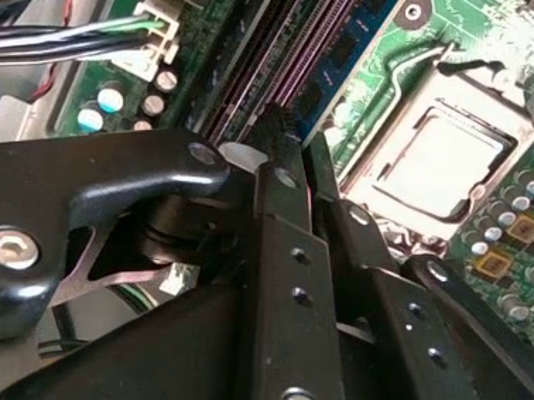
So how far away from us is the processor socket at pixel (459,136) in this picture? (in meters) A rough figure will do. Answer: 0.18m
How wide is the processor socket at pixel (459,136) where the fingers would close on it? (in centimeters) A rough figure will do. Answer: 5cm
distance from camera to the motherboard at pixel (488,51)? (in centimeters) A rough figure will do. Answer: 17cm
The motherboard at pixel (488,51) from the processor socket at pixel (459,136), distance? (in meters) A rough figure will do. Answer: 0.03m
